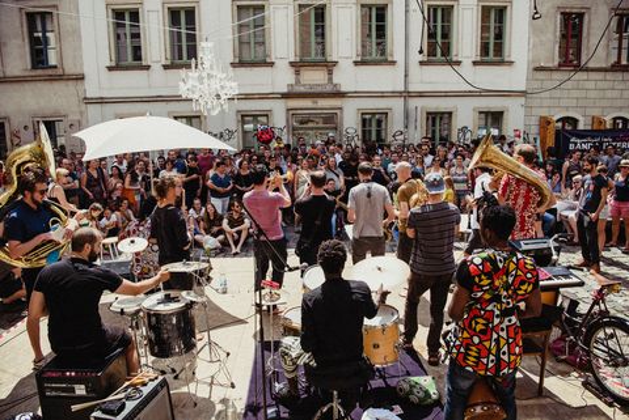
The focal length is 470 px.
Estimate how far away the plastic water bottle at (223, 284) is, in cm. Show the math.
Edges: (223, 272), (222, 294)
True span: about 34.3 cm
Apparent span = sqrt((223 - 222)^2 + (294 - 272)^2) = 22 px
Depth = focal length * true span / apparent span = 470 * 34.3 / 22 = 732.8 cm
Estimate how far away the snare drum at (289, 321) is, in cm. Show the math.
Edges: (292, 307), (292, 335)
True span: about 27.7 cm
Apparent span = 335 - 307 = 28 px
Depth = focal length * true span / apparent span = 470 * 27.7 / 28 = 465.0 cm
